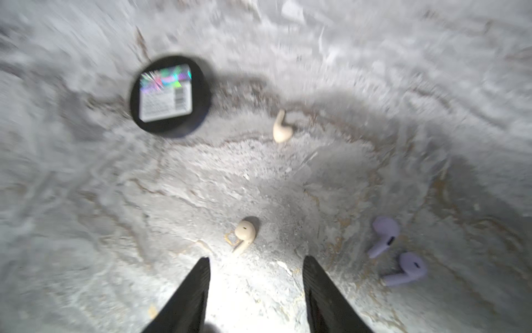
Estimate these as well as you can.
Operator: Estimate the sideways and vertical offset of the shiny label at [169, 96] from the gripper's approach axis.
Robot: Left 8.9 centimeters and up 6.0 centimeters
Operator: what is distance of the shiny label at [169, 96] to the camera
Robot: 18.5 centimeters
